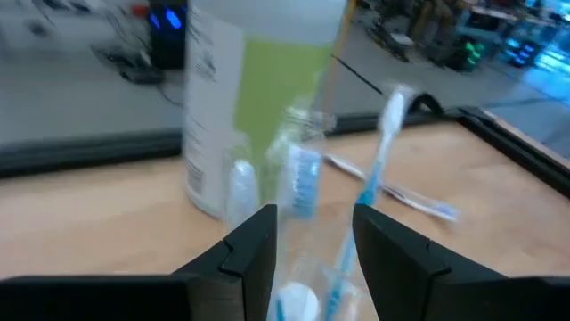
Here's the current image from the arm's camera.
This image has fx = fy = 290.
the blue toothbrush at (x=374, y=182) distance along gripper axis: 10.5 cm
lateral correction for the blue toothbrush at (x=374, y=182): 5.6 cm to the right
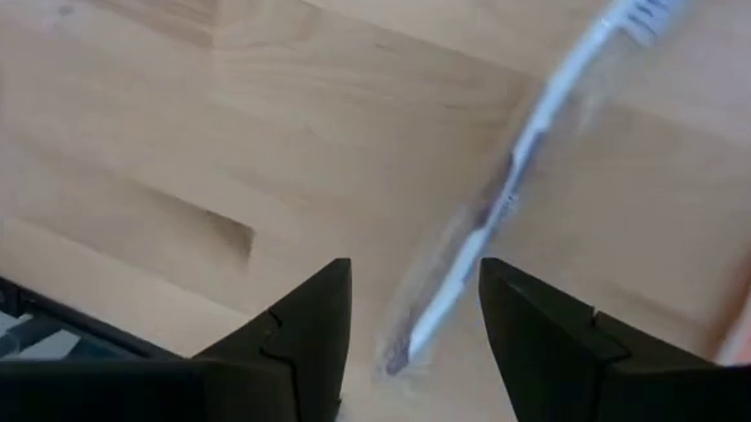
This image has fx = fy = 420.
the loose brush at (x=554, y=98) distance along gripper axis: 4.7 cm
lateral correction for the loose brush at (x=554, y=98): 4.9 cm to the right
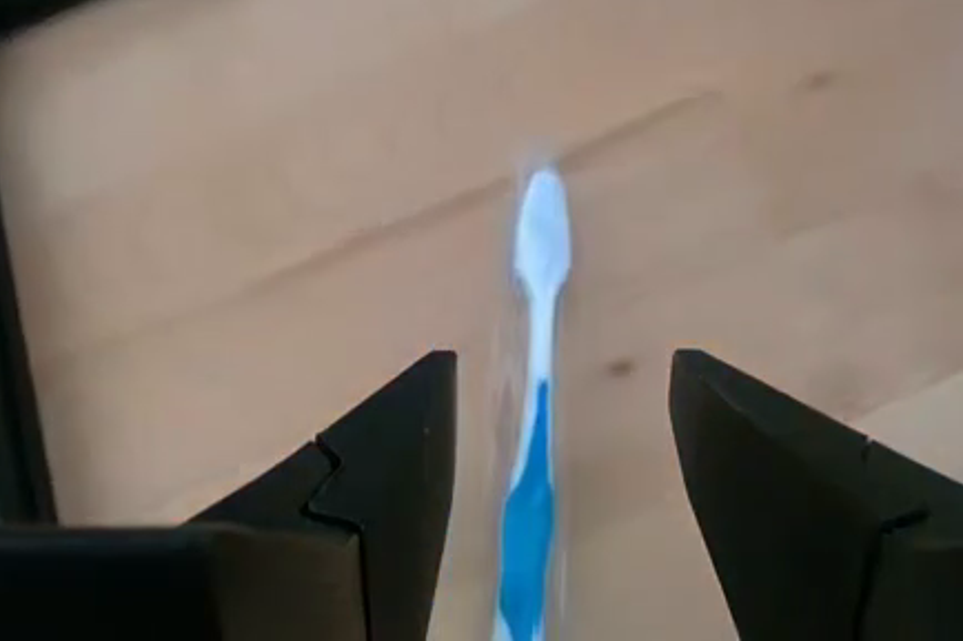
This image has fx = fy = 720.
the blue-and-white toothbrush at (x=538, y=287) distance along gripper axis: 7.5 cm
